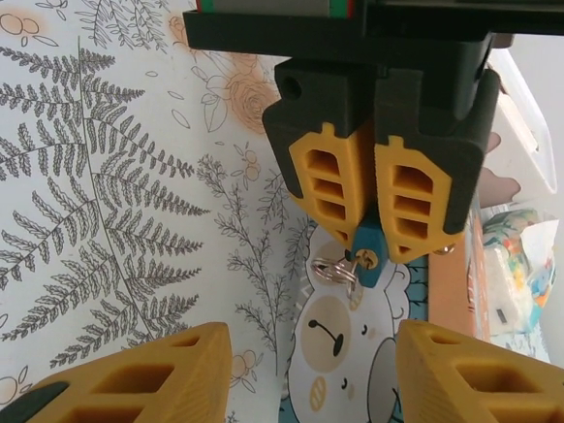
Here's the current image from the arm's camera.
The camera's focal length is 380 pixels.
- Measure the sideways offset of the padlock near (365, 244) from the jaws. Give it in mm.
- Right by 18mm
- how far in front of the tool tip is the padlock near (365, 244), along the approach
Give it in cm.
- 4.1cm
